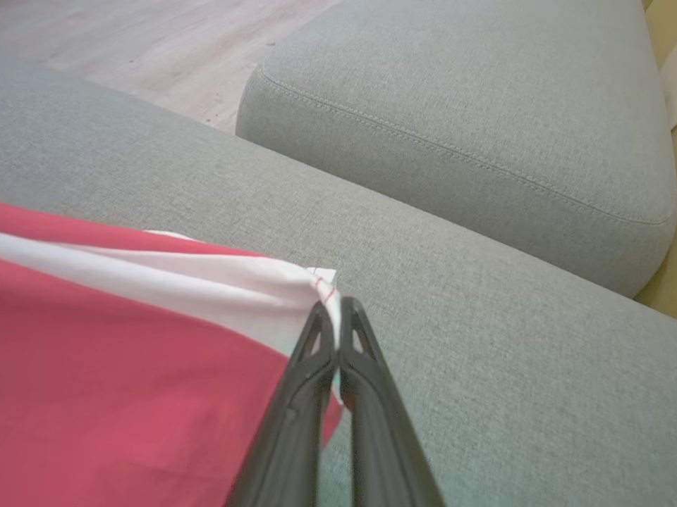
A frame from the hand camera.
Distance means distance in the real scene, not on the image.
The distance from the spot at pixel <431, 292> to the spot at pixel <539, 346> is 6.8 centimetres.
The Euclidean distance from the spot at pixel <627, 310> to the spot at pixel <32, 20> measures 185.6 centimetres.
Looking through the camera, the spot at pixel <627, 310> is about 24.2 centimetres away.
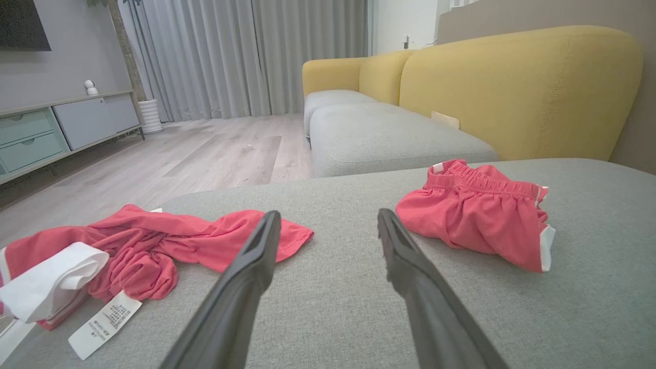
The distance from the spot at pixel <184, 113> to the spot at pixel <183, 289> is 414.0 centimetres.
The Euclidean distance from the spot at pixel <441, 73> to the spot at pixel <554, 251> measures 112.5 centimetres.
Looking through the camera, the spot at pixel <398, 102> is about 175.7 centimetres away.
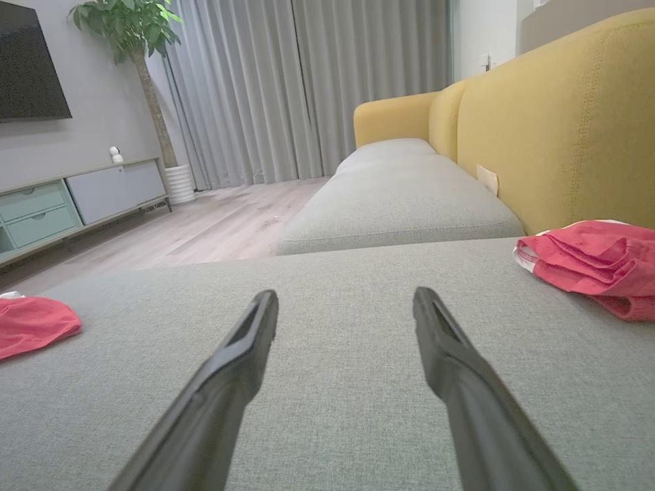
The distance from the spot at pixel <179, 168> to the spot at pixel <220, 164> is 81.7 centimetres.
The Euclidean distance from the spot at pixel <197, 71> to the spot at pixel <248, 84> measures 59.6 centimetres.
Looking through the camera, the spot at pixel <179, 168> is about 345.6 centimetres away.
